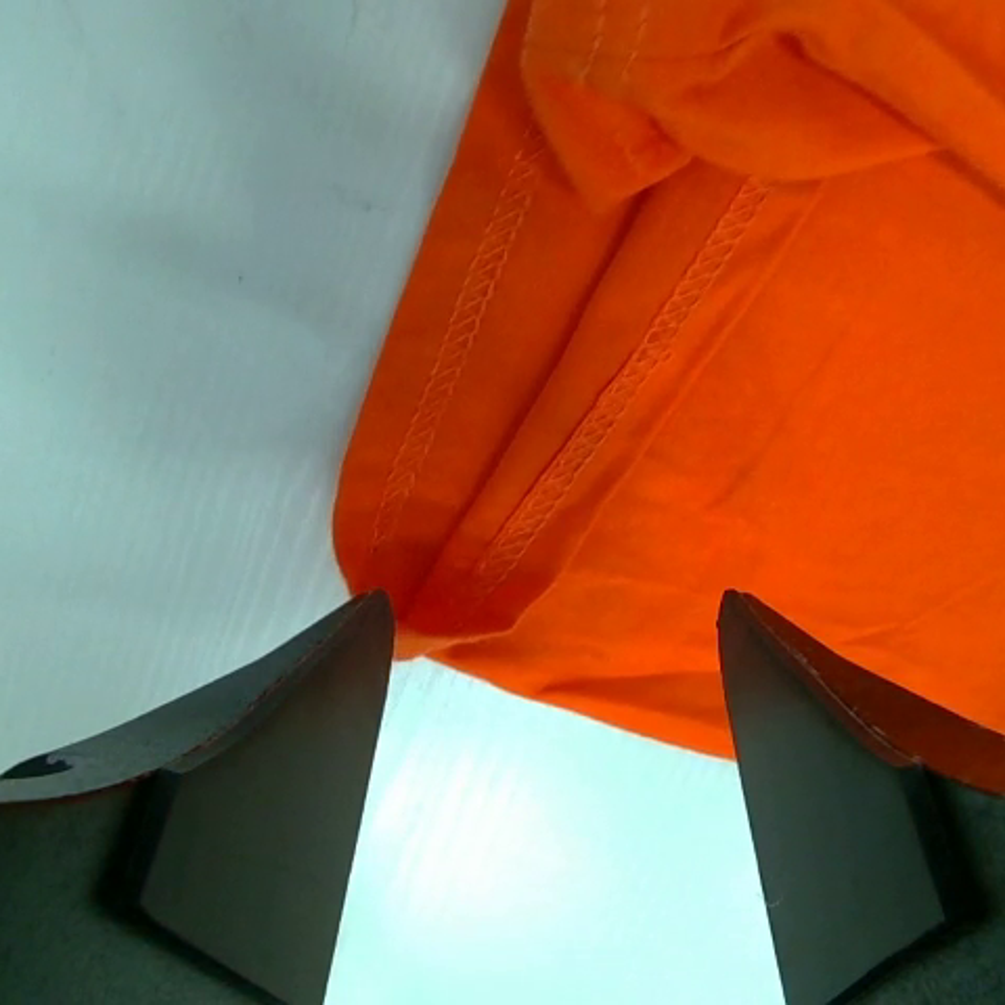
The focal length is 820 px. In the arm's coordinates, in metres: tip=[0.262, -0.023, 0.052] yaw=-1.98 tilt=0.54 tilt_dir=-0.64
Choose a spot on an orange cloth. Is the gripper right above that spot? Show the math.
Orange cloth: at (819, 304)
Spot straight below the gripper: (532, 528)
Offset right in the picture ≈ 0.064 m
Offset up in the picture ≈ 0.048 m
Picture right, in the arm's axes = (cos(yaw), sin(yaw)) = (cos(-1.98), sin(-1.98)) = (-0.398, -0.917)
Picture up, in the arm's axes = (-sin(yaw), cos(yaw)) = (0.917, -0.398)
Move = offset right × picture right + offset up × picture up = 0.064 × (-0.398, -0.917) + 0.048 × (0.917, -0.398) = (0.019, -0.078) m
Target = tip + move = (0.262, -0.023) + (0.019, -0.078) = (0.281, -0.101) m
Length of the move = √(0.019² + (-0.078)²) = 0.080 m
Lined up (within 0.02 m)? 0.080 ≥ 0.02, so no
